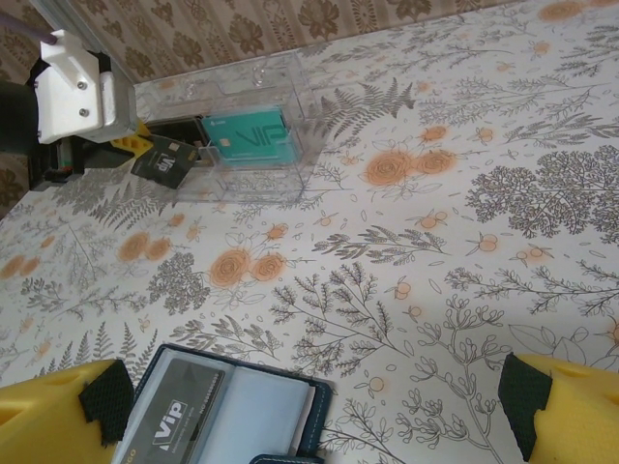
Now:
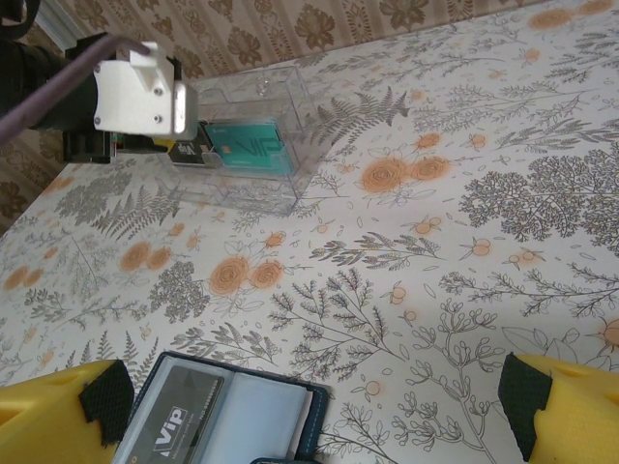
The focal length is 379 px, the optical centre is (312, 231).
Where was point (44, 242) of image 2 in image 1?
[40, 230]
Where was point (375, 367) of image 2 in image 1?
[379, 363]
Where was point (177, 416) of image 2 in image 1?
[177, 409]
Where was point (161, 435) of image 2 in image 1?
[160, 428]
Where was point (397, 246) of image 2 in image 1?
[402, 241]
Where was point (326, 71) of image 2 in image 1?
[330, 60]
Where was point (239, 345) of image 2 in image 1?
[240, 338]
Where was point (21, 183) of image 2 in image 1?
[17, 170]
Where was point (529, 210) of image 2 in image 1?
[537, 206]
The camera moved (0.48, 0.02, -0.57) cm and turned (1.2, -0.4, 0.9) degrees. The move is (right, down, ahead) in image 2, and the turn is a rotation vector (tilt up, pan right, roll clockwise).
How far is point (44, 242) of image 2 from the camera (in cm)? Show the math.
Match in image 1: (40, 230)
Lens distortion: small
Without the rotation = (40, 230) rotated by (-1.2, 0.4, -0.9) degrees = (44, 242)
Parallax in x = 44 - 44 = 0 px, too small to triangulate
Estimated depth: about 54.0 cm
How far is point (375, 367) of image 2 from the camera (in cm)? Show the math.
Match in image 1: (379, 363)
Lens distortion: small
Without the rotation = (379, 363) rotated by (-1.2, 0.4, -0.9) degrees = (384, 371)
Parallax in x = 384 - 375 = 9 px, too small to triangulate
Estimated depth: about 24.7 cm
